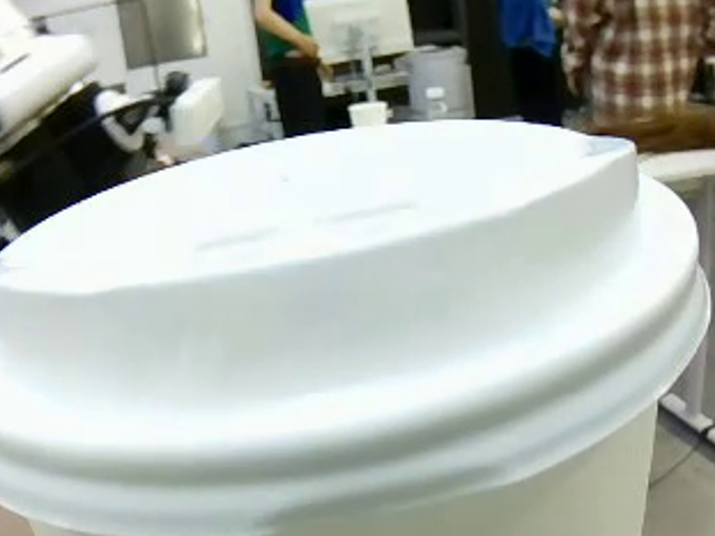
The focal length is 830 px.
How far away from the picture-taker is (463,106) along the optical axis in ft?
16.343

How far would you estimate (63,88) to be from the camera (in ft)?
1.405

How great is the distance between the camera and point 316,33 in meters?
4.834

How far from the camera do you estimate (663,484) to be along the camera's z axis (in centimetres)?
208.7

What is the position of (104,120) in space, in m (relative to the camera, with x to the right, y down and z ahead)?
(-0.144, -0.086, 0.463)

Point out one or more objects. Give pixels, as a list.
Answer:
- cup (341, 461)

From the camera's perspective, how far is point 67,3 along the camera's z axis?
18.939ft

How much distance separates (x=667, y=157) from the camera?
6.469ft

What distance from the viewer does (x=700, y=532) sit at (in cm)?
188.2

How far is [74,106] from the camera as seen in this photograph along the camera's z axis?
1.486ft

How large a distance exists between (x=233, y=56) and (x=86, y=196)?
601.4cm

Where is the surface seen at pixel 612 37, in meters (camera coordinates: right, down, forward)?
(0.767, -0.702, 2.401)
